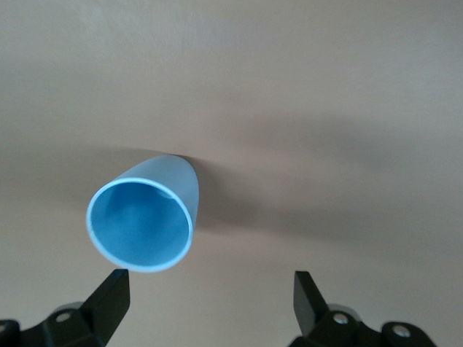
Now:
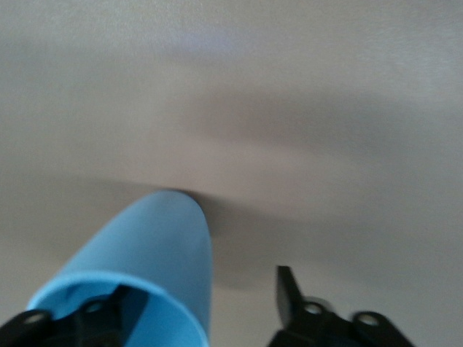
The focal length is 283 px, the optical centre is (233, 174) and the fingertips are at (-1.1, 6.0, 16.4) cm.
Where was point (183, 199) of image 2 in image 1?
[181, 160]
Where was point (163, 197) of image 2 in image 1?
[165, 158]
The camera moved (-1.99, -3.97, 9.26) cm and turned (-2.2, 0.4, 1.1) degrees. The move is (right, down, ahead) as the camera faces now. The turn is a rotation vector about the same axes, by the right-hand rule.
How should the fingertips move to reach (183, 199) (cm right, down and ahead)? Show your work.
Match in image 1: (181, 160)
Lens distortion: small
Without the rotation = (181, 160) rotated by (2.2, -0.4, -1.1) degrees = (178, 150)
Parallax in y = 150 - 199 = -49 px
Pixels from centre = 150 - 174 = -24 px
Depth = (focal length * move down - pixels from centre * move ahead) / parallax = (283 * (-3.97) - (-24) * 9.26) / (-49) = (-1123.51 - (-222.24)) / (-49) = -901.27 / (-49) = 18.4 cm
Right of the camera = (x - centre x) * depth / focal length = (183 - 233) * 18.4 / 283 = -3.3 cm
Down from the camera = (y - centre y) * depth / focal length = (199 - 174) * 18.4 / 283 = 1.6 cm
Offset = (right, down, depth) - fingertips = (-3.3, 1.6, 18.4) - (-1.1, 6.0, 16.4) = (-2.2, -4.4, 2.0) cm
Between the fingers? no
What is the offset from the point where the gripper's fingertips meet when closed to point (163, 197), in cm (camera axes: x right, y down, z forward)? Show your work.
Match in image 1: (165, 158)
Lens distortion: small
Without the rotation = (165, 158) rotated by (2.2, -0.4, -1.1) degrees = (162, 148)
Parallax in y = 148 - 197 = -49 px
Pixels from centre = 148 - 174 = -26 px
Depth = (focal length * move down - pixels from centre * move ahead) / parallax = (283 * (-3.97) - (-26) * 9.26) / (-49) = (-1123.51 - (-240.76)) / (-49) = -882.75 / (-49) = 18.0 cm
Right of the camera = (x - centre x) * depth / focal length = (163 - 233) * 18.0 / 283 = -4.5 cm
Down from the camera = (y - centre y) * depth / focal length = (197 - 174) * 18.0 / 283 = 1.5 cm
Offset = (right, down, depth) - fingertips = (-4.5, 1.5, 18.0) - (-1.1, 6.0, 16.4) = (-3.4, -4.5, 1.6) cm
Between the fingers? no
